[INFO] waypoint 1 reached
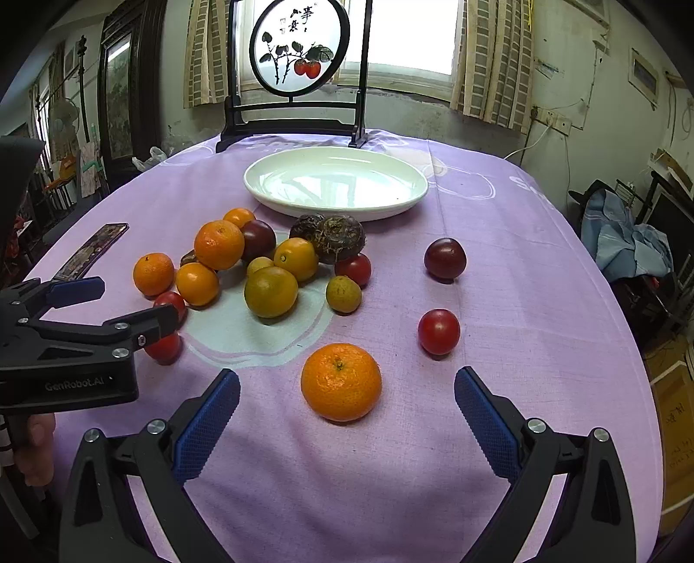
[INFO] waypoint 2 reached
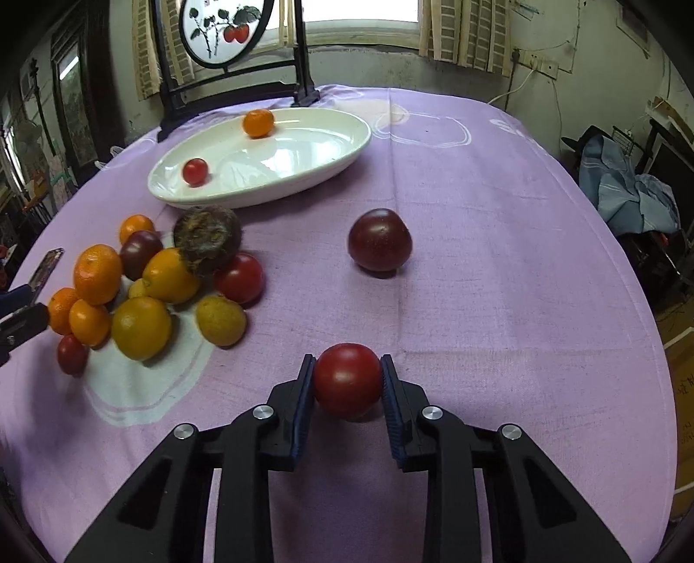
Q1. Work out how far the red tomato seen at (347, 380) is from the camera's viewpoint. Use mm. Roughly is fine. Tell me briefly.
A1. Its depth is about 98mm.

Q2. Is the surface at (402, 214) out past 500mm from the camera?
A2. nope

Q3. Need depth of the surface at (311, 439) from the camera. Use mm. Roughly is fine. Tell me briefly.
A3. Maybe 109mm.

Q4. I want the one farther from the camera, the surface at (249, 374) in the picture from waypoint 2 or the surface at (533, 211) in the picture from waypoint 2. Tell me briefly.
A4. It's the surface at (533, 211) in the picture from waypoint 2.

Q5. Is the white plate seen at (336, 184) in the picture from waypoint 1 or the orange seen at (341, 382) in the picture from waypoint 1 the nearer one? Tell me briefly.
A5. The orange is closer.

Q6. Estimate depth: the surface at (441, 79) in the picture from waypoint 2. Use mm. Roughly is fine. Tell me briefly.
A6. Looks like 758mm.

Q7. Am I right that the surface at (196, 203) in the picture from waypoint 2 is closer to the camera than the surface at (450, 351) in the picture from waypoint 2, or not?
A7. nope

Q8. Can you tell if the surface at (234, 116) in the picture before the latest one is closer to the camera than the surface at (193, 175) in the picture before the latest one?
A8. nope

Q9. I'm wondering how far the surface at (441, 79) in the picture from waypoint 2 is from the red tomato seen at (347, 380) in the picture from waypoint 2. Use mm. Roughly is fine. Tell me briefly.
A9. My estimate is 1171mm.

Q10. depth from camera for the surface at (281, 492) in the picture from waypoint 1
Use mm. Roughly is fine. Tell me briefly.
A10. About 114mm.

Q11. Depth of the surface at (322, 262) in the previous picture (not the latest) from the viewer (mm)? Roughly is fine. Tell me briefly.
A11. About 243mm.

